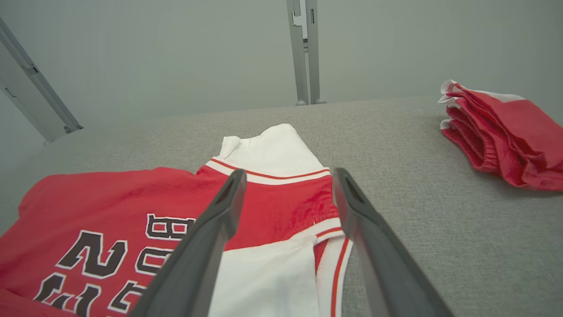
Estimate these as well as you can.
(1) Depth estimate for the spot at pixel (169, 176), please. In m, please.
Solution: 0.27 m.
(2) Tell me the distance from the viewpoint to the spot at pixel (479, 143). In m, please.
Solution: 0.24 m.
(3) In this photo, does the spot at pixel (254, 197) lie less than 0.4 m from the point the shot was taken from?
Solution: Yes.
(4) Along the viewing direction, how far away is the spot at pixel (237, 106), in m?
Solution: 0.79 m.
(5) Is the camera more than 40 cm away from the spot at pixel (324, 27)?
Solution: Yes.
